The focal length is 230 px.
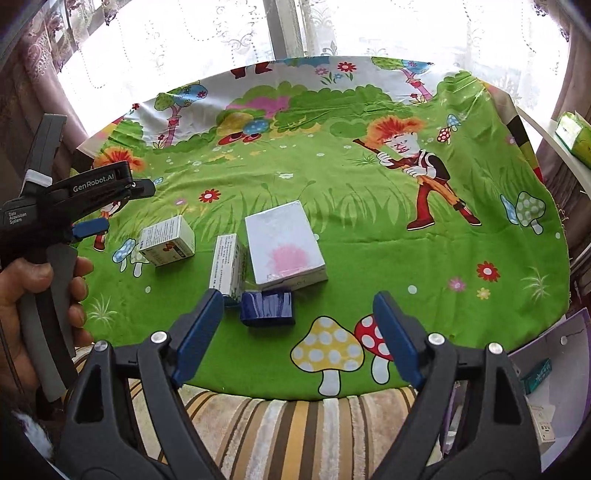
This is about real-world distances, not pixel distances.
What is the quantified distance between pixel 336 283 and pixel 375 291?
1.62 inches

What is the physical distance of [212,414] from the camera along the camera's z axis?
12.4 cm

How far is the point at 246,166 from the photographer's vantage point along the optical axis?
1.252ft

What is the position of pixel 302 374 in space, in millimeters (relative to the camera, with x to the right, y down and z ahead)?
(3, 129, 173)

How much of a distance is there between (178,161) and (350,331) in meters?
0.467

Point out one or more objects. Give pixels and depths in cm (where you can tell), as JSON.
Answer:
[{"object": "pink blotch", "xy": [284, 247], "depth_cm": 21.9}, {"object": "narrow white-and-green box", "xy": [227, 266], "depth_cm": 21.6}, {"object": "striped cushion", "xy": [288, 432]}, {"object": "green cartoon cloth", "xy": [369, 240], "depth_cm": 25.0}, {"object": "green packet", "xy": [574, 136]}, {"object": "dark blue box", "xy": [267, 308], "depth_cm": 19.4}]

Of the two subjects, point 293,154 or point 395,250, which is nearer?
point 395,250

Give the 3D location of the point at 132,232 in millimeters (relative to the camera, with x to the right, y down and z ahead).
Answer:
(-288, 5, 316)

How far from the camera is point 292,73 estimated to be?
0.449 m

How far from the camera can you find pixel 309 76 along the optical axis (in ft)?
1.461

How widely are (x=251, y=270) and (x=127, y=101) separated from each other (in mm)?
718

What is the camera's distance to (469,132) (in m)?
0.274

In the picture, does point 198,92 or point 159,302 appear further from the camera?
point 198,92

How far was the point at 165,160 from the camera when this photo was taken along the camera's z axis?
1.435 ft

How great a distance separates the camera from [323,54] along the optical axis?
17.46 inches

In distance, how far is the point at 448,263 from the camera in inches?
8.41

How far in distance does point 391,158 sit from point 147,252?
0.387 metres

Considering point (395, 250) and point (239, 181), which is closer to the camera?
point (395, 250)
